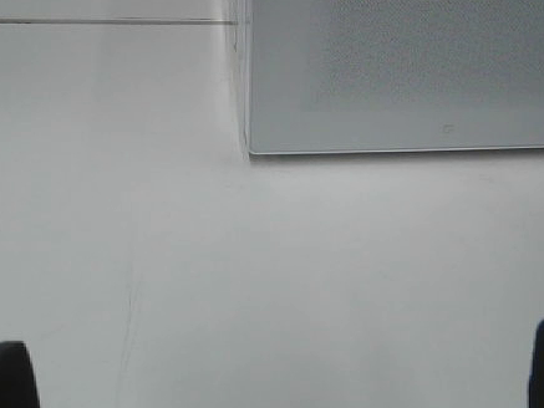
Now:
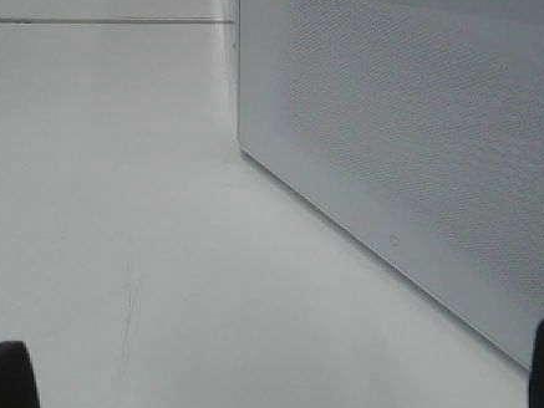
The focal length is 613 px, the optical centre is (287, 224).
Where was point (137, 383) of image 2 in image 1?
[138, 385]
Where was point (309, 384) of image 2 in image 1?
[310, 386]
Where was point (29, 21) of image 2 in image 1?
[29, 22]
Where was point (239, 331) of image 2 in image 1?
[240, 332]
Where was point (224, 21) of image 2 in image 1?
[225, 22]
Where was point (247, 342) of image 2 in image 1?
[248, 344]
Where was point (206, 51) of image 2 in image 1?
[206, 51]
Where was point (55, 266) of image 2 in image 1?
[56, 268]
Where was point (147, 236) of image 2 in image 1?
[148, 238]
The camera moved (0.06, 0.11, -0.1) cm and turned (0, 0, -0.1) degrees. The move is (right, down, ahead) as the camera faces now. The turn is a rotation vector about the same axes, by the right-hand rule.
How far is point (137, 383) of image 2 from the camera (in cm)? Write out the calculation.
Match in image 1: (138, 385)
Lens distortion: small
Without the rotation = (138, 385) rotated by (0, 0, 0.1) degrees = (138, 385)
Disparity in y = 385 − 383 = 2 px, too small to triangulate
Depth ≈ 40.6 cm
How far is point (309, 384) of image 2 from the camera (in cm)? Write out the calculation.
Match in image 1: (310, 386)
Lens distortion: small
Without the rotation = (310, 386) rotated by (0, 0, 0.1) degrees = (310, 386)
Disparity in y = 386 − 384 = 2 px, too small to triangulate
Depth ≈ 41.2 cm
